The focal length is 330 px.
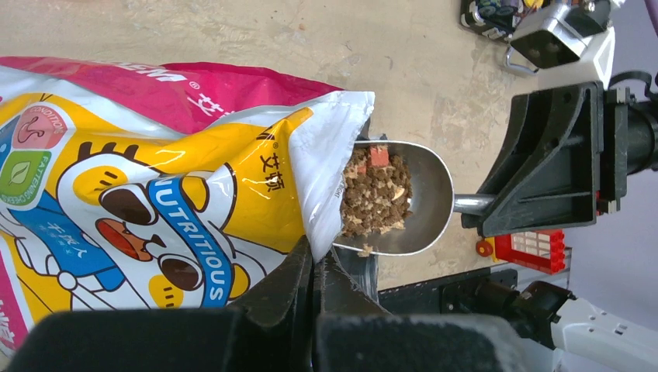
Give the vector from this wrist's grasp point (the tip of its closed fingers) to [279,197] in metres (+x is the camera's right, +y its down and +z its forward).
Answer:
(-0.017, -0.020, 0.003)

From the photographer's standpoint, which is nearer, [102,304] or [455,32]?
[102,304]

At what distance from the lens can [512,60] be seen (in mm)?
595

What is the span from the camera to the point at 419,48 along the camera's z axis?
49.6 cm

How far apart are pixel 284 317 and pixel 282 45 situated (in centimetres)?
38.9

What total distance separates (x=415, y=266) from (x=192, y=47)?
43.1cm

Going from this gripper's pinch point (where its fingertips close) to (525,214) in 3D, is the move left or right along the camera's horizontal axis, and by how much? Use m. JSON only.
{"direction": "right", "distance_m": 0.150}

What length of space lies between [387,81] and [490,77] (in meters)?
0.225

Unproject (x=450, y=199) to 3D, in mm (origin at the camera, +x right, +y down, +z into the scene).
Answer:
(84, 8, 242)

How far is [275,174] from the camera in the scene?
0.492 feet

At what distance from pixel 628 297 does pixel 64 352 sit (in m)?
0.878

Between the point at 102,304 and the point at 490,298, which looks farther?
the point at 490,298

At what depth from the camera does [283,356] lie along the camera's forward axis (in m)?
0.057

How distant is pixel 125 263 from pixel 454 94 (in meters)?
0.513

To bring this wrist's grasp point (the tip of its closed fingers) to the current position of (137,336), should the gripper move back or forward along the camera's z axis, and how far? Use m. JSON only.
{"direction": "back", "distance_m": 0.117}

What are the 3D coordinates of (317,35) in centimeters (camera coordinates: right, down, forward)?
(-2.1, -19.4, 41.8)

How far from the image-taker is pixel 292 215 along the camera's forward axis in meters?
0.153

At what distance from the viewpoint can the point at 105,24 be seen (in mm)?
315

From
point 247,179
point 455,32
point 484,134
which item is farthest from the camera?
point 484,134

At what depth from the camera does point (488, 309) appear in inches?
21.72

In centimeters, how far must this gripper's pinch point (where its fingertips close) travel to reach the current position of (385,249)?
10.8

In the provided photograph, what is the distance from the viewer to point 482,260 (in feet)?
1.991

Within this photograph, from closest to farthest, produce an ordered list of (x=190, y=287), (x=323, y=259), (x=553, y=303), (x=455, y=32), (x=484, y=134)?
(x=323, y=259) < (x=190, y=287) < (x=553, y=303) < (x=455, y=32) < (x=484, y=134)

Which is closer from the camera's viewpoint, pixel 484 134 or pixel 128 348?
pixel 128 348

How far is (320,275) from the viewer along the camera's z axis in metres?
0.100

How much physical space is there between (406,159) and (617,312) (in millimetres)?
714

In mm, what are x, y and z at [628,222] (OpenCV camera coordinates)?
(564, 63, 630)
